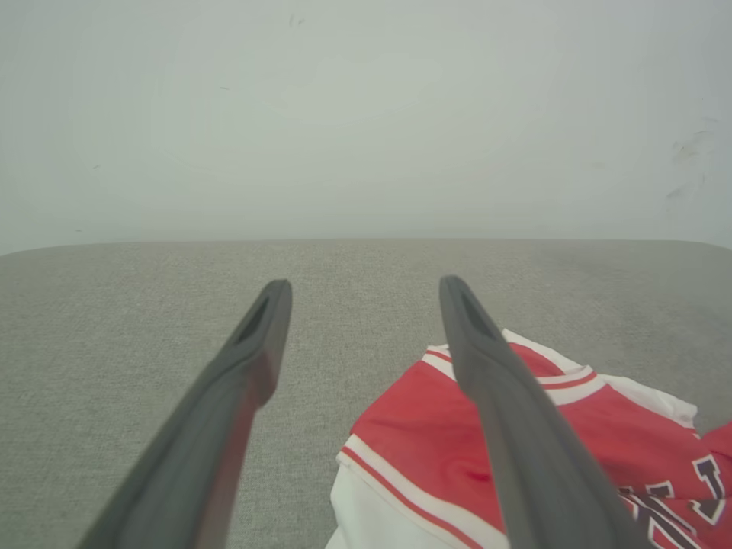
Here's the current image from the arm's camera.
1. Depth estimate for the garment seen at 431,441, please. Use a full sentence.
The z-distance from the camera to the garment seen at 431,441 is 22.7 cm.
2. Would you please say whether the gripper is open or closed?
The gripper is open, with a clear gap between its two fingers.
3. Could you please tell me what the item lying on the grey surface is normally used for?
It looks like a piece of clothing, which is normally worn on the body.
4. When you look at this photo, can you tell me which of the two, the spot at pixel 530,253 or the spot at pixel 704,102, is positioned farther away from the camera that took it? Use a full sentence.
Of the spot at pixel 530,253 and the spot at pixel 704,102, the more remote from the camera is the spot at pixel 704,102.
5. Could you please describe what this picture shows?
Two blurry grey gripper fingers reach over a grey fabric-like surface with a crumpled red and white garment with dark lettering at the lower right, in front of a plain pale wall.
